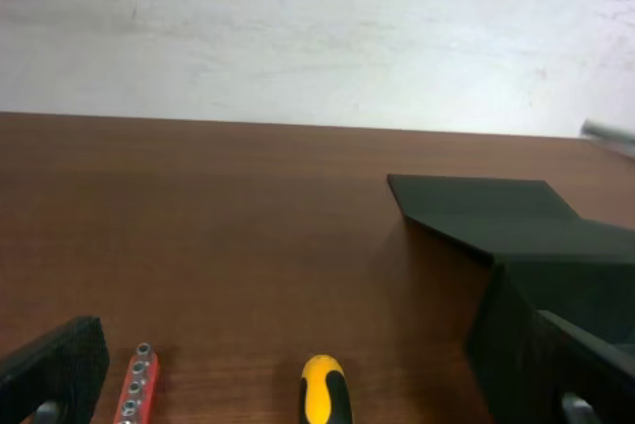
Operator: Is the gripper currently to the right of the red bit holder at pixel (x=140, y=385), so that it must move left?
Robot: Yes.
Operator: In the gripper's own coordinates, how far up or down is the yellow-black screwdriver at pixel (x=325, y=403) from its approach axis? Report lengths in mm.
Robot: Go 137 mm down.
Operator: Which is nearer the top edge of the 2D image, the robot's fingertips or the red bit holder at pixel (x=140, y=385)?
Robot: The robot's fingertips are closer to the top edge than the red bit holder at pixel (x=140, y=385).
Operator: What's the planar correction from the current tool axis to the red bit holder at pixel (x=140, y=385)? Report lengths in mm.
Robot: Move 101 mm left and 142 mm down.
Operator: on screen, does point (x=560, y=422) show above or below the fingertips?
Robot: In the photo, point (x=560, y=422) is below the fingertips.
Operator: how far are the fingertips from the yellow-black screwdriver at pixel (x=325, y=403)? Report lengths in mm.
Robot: I'd put it at 162 mm.
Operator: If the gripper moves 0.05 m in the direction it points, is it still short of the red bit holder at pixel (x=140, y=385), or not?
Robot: Yes.
